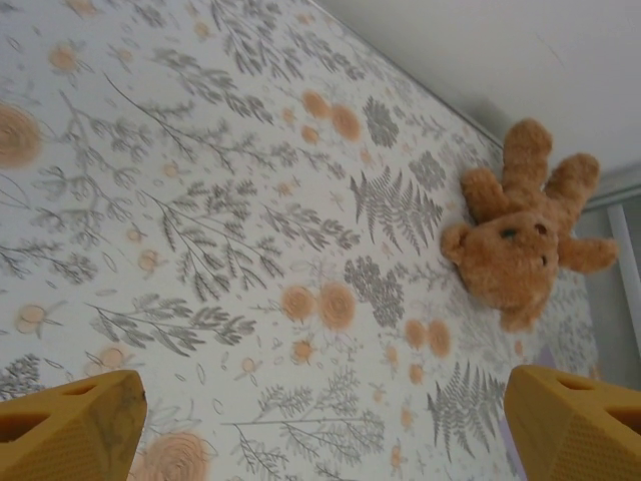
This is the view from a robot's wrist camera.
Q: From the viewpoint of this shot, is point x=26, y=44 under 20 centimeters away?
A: no
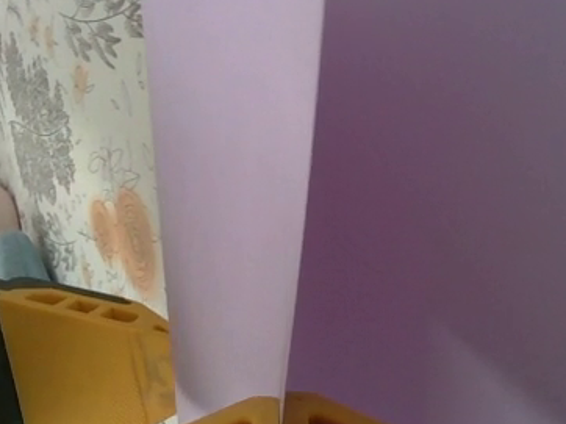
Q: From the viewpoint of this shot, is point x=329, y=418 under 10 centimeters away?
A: yes
